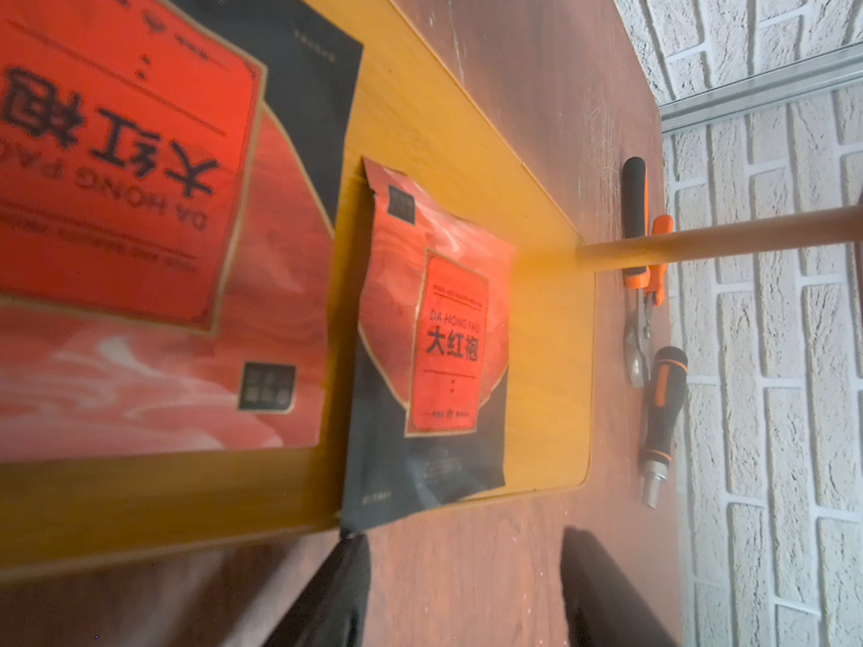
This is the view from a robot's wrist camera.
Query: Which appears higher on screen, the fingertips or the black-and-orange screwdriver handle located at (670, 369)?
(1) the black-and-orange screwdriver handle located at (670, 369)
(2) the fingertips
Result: 1
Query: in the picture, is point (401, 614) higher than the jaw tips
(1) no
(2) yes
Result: 1
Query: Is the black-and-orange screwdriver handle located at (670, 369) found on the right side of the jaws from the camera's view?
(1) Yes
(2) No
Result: 1
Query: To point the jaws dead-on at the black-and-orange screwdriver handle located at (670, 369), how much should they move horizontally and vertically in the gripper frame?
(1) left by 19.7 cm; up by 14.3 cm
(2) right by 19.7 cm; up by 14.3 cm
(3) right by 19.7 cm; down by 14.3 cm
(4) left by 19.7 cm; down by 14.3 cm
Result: 3
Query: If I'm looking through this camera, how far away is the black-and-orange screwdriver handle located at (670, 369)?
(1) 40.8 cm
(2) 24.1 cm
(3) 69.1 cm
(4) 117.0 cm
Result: 1
